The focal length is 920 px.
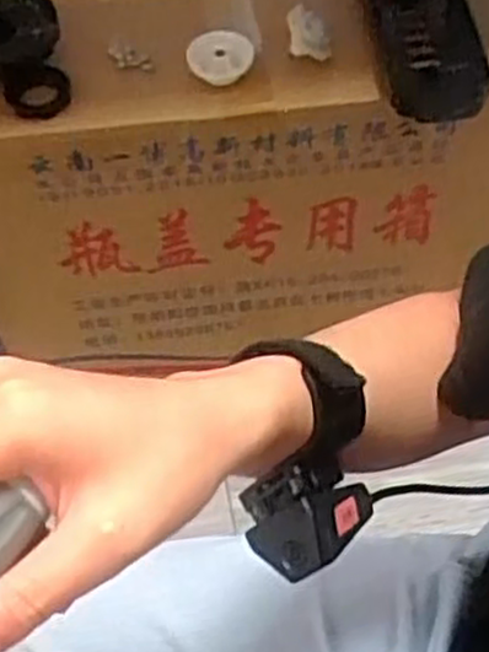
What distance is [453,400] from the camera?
433mm

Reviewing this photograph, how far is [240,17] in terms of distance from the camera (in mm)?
894

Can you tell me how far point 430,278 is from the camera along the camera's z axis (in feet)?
3.46

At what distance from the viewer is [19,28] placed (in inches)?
34.27

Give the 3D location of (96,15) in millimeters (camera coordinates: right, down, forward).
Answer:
(-131, -276, 865)

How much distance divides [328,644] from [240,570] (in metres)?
0.08

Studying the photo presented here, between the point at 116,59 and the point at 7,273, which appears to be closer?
the point at 116,59

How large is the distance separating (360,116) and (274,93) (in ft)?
0.26

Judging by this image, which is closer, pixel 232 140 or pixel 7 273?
pixel 232 140

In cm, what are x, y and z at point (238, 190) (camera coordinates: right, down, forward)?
(-0.5, -13.0, 91.5)

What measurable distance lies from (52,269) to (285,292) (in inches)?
10.14

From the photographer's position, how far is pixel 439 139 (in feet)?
2.88

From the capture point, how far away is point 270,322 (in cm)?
109.6

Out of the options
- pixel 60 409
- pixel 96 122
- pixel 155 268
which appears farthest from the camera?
pixel 155 268

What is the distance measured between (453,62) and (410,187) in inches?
5.55

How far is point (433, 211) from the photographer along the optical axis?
3.173ft

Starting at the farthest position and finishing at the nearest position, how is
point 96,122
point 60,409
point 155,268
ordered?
point 155,268 → point 96,122 → point 60,409

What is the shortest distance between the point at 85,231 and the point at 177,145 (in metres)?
0.16

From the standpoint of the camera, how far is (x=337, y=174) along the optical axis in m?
0.90

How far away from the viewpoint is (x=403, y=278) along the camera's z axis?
1.05m

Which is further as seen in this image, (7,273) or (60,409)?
(7,273)

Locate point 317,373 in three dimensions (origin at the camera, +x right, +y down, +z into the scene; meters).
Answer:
(0.030, 0.020, 0.377)

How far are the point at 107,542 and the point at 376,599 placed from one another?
1.231ft
